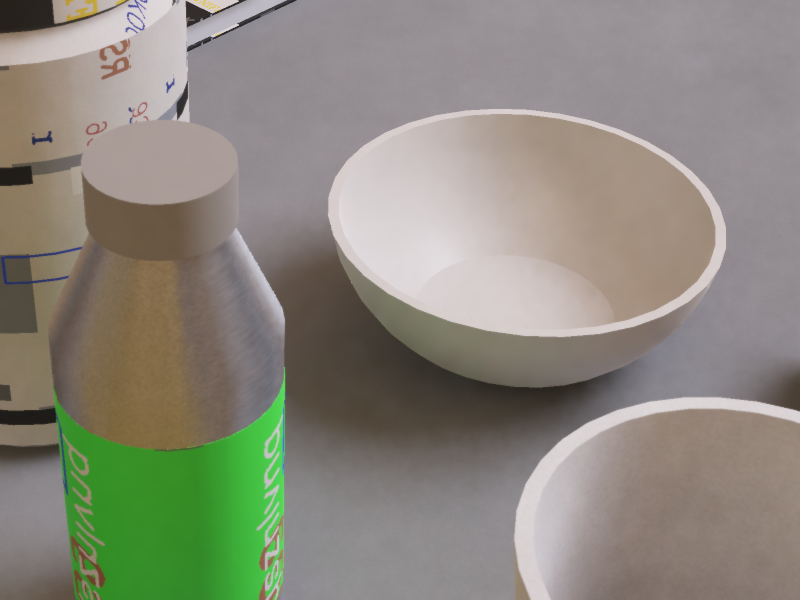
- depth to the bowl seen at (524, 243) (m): 0.514
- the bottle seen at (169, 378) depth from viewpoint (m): 0.320
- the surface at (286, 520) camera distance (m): 0.423
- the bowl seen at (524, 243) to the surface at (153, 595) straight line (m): 0.201
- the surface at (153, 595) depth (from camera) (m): 0.355
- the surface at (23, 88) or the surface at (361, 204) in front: surface at (23, 88)
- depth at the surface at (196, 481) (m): 0.336
